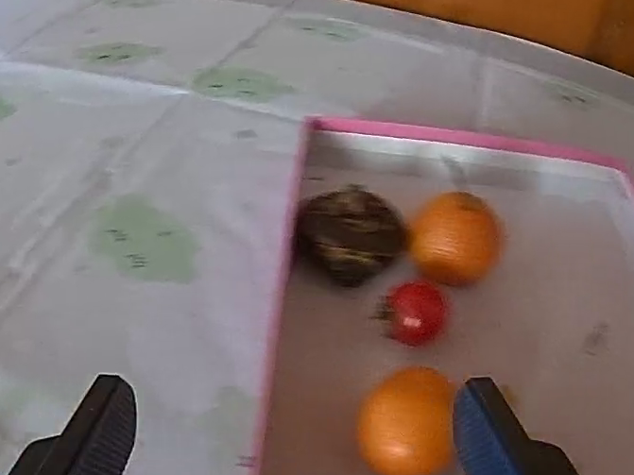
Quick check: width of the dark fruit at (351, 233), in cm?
approx. 4.4 cm
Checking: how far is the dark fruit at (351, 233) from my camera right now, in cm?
approx. 23.7 cm
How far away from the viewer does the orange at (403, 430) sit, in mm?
approx. 166 mm
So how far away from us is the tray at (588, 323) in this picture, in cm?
approx. 23.6 cm
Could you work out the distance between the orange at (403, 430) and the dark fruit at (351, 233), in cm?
approx. 9.3 cm
